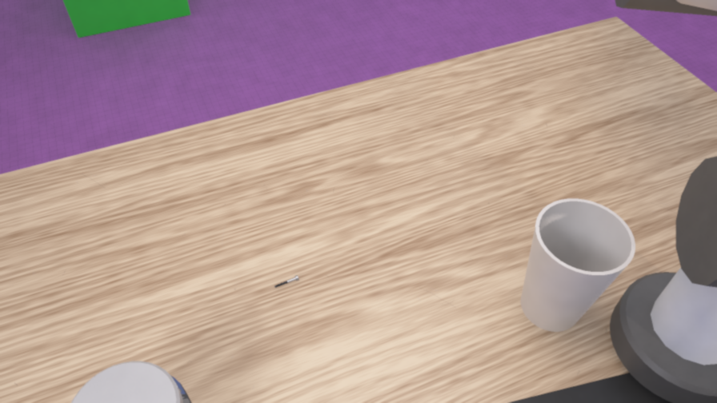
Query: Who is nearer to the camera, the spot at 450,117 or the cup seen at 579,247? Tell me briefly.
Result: The closer one is the cup seen at 579,247.
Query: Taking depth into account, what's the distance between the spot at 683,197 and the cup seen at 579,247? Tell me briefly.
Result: I get 0.110 metres.
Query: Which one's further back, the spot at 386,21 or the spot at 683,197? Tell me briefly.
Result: The more distant is the spot at 386,21.
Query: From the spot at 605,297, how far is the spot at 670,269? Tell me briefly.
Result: Roughly 0.084 metres.
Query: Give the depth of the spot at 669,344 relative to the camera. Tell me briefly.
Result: 0.494 metres from the camera.
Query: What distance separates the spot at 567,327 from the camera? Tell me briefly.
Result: The camera is 0.543 metres from the spot at 567,327.
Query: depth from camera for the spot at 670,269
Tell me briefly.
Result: Approximately 0.596 metres.
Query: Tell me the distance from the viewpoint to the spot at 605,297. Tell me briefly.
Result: It's about 0.573 metres away.
